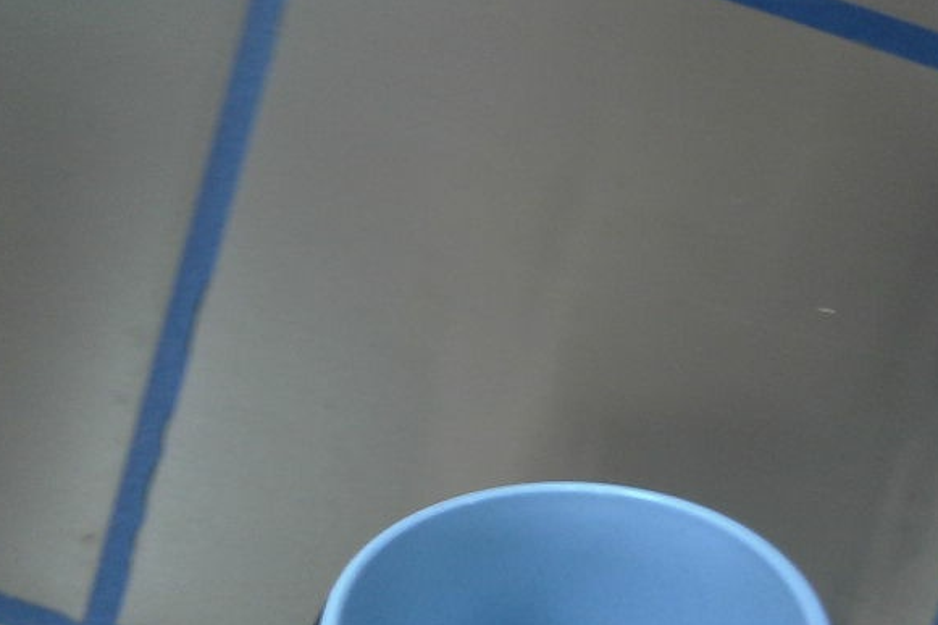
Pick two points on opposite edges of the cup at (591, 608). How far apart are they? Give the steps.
Actual span ≈ 8.5 cm
Endpoints: (325, 608), (822, 608)
Apparent span = 822 − 325 = 497 px
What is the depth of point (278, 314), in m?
0.216
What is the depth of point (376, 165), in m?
0.213
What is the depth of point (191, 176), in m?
0.213
